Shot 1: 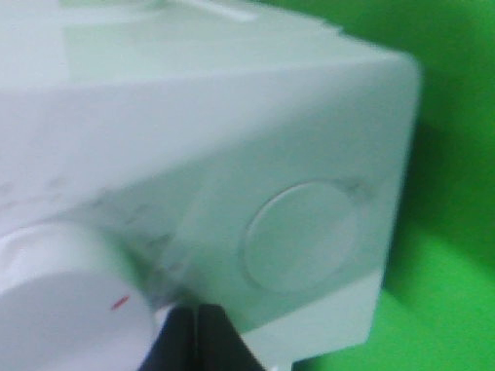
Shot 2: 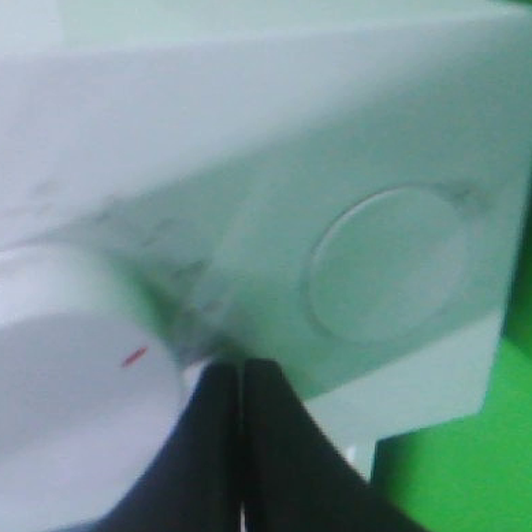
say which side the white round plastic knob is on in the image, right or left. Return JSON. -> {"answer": "left"}
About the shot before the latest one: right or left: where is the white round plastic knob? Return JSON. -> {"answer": "left"}
